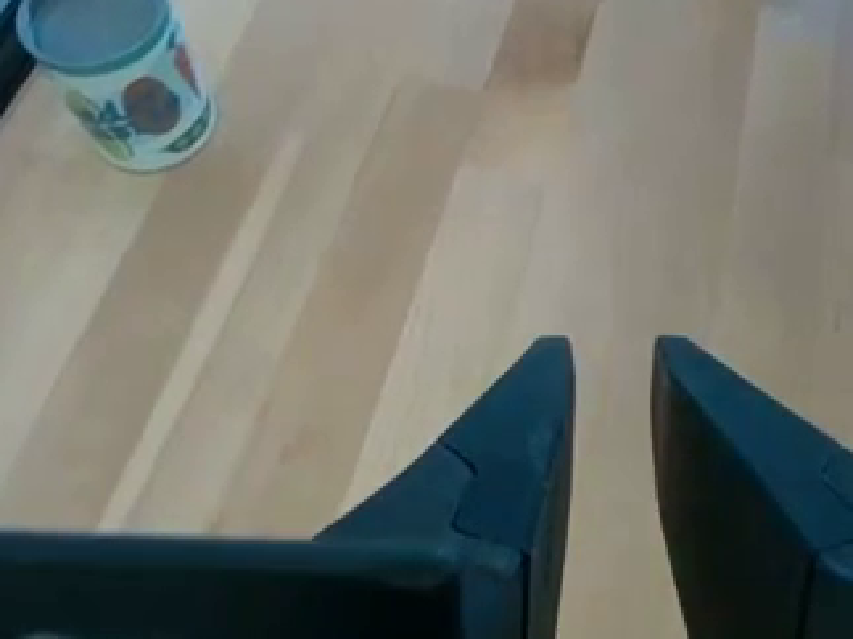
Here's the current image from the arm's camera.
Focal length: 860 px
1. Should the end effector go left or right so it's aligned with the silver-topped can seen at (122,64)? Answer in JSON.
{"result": "left"}
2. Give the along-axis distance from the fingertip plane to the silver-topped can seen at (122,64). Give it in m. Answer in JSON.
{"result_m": 0.278}
